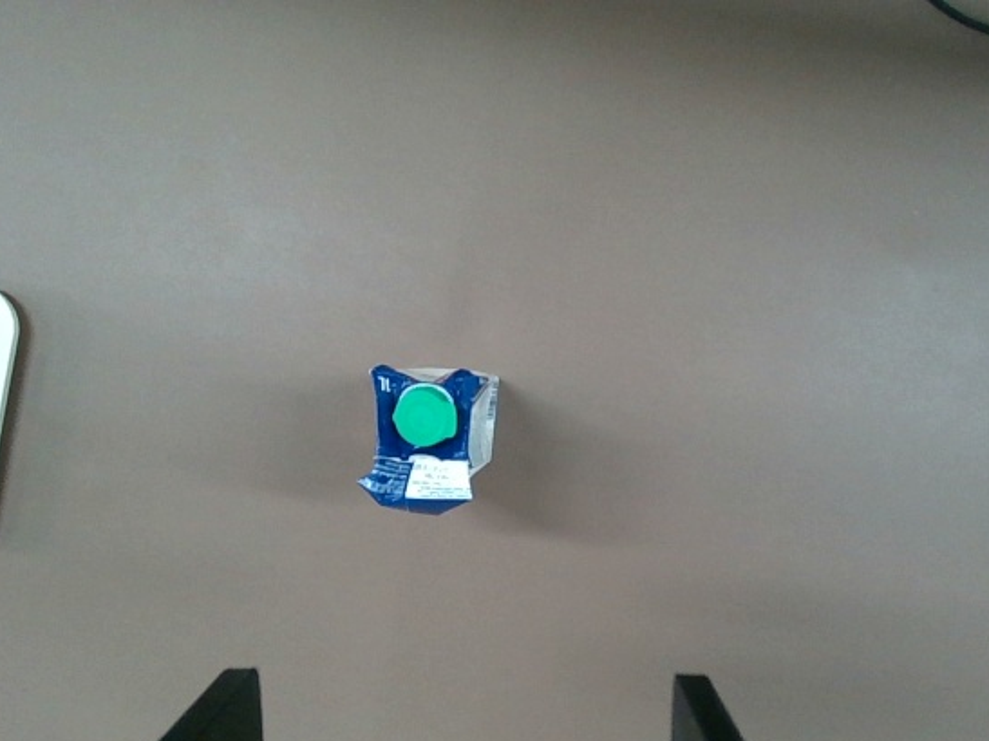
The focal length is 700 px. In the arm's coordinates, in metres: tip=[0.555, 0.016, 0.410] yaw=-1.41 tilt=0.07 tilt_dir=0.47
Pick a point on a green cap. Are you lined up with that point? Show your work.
Green cap: pixel (425, 416)
Where the gripper would land: (512, 483)
Gap right in the picture: about -0.042 m
Gap up in the picture: about 0.059 m
Picture right, in the arm's axes = (cos(yaw), sin(yaw)) = (cos(-1.41), sin(-1.41)) = (0.160, -0.987)
Picture up, in the arm's axes = (-sin(yaw), cos(yaw)) = (0.987, 0.160)
Move = gap right * picture right + gap up * picture up = -0.042 * (0.160, -0.987) + 0.059 * (0.987, 0.160) = (0.052, 0.051) m
Goal = tip + move = (0.555, 0.016) + (0.052, 0.051) = (0.607, 0.067) m
Length of the move = sqrt(0.052^2 + 0.051^2) = 0.073 m
Lined up (within 0.02 m)? 0.073 >= 0.02, so no
